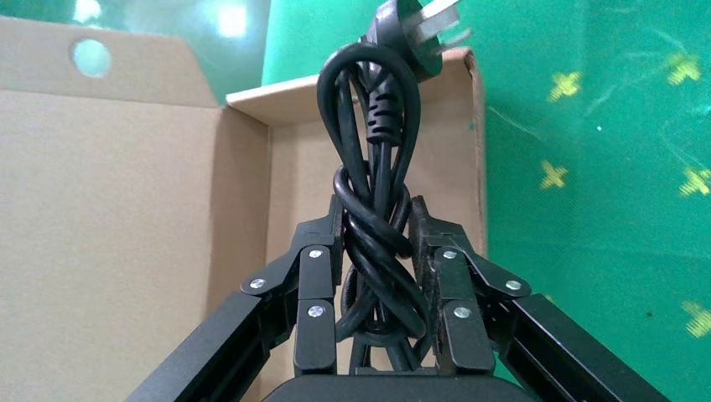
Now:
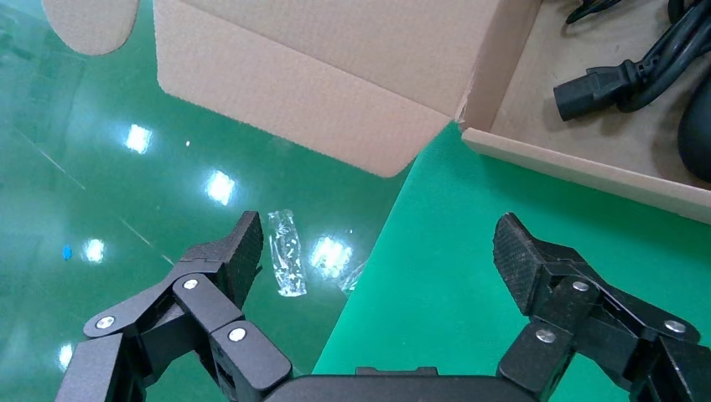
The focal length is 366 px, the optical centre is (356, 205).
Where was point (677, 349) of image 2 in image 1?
on the gripper
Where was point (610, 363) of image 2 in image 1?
on the gripper
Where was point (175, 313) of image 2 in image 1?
on the gripper
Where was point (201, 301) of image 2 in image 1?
on the gripper
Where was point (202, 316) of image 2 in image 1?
on the gripper
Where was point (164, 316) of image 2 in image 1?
on the gripper
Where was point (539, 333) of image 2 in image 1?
on the gripper
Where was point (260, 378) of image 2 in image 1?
on the gripper
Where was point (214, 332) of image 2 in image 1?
on the gripper
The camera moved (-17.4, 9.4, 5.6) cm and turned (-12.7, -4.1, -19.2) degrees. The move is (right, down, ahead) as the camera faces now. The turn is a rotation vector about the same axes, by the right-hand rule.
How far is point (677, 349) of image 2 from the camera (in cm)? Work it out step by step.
Same point in image 1: it moves with the camera, so can't triangulate
Depth by eye ≈ 8.4 cm
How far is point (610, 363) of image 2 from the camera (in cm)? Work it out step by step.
Same point in image 1: it moves with the camera, so can't triangulate
Depth by eye ≈ 10.0 cm
